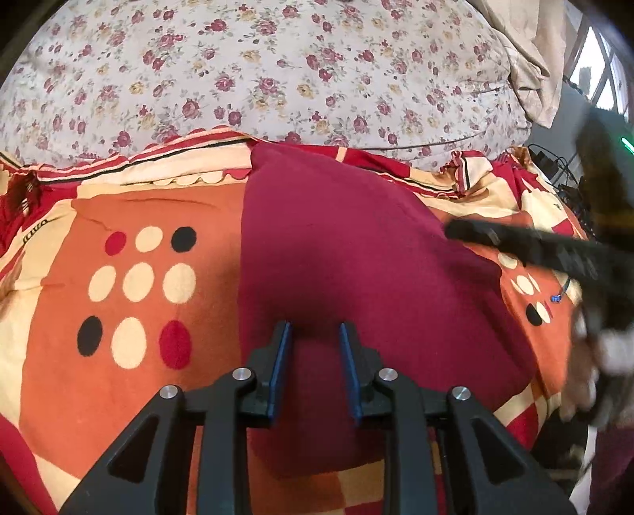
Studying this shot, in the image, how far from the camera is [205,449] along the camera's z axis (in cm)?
4.3

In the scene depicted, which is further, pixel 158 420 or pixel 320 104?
pixel 320 104

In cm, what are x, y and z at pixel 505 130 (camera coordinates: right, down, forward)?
(51.8, -37.0, 43.8)

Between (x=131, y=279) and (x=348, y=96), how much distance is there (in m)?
0.376

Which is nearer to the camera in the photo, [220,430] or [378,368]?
[220,430]

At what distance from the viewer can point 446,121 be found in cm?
38.4

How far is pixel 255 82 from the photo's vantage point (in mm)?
263

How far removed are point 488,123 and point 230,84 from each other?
0.566 meters

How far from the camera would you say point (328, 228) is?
15.4 cm

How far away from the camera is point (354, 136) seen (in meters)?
0.345

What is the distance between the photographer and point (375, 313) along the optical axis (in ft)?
0.425

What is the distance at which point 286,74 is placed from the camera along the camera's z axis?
0.270 meters

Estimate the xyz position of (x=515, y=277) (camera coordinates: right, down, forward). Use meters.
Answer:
(0.296, 0.017, 0.275)

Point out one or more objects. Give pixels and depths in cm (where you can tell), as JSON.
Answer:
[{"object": "bed cover", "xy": [138, 277], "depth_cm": 15.8}, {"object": "white floral quilt", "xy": [258, 71], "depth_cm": 25.6}, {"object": "beige cloth", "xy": [531, 59]}, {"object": "maroon garment", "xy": [356, 245], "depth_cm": 15.1}]

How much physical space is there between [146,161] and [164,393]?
319mm

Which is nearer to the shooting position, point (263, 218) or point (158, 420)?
point (158, 420)

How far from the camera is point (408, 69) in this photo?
0.326 m
